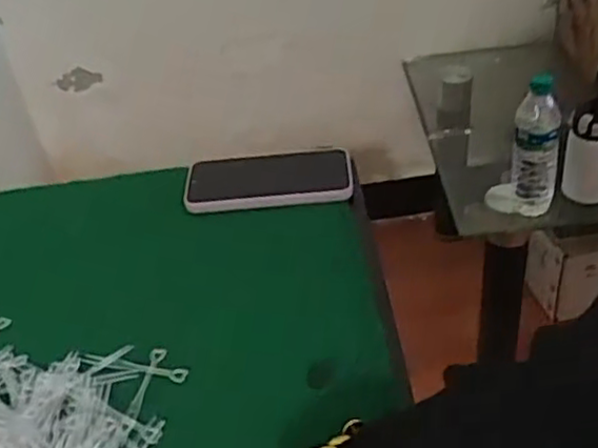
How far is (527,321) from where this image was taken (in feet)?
4.633

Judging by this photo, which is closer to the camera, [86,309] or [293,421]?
[293,421]

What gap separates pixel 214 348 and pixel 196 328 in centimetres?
2.7

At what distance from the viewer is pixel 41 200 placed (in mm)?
698

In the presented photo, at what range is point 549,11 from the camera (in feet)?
4.879

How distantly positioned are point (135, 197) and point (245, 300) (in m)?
0.140

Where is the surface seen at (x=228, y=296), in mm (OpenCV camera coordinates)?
(-65, 67, 689)

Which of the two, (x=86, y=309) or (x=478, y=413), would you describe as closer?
(x=478, y=413)

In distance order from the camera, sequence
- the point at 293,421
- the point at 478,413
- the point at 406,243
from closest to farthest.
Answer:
1. the point at 478,413
2. the point at 293,421
3. the point at 406,243

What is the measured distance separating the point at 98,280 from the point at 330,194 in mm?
228

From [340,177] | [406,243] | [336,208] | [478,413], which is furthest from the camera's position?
[406,243]

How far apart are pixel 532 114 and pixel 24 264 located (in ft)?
2.282

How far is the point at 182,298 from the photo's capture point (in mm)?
691

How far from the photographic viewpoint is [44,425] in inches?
19.72

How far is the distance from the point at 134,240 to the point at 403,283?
39.69 inches

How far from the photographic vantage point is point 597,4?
1.257 metres

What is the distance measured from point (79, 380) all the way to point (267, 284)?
0.208m

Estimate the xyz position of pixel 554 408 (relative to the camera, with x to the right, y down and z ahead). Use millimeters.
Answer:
(156, 113, 444)

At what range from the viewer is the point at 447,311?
1568mm

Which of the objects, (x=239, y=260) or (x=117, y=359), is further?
(x=239, y=260)

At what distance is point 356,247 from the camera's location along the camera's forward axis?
0.666 metres

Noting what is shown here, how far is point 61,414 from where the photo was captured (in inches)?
20.22

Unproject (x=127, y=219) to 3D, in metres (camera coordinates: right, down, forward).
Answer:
(-0.156, -0.004, 0.677)
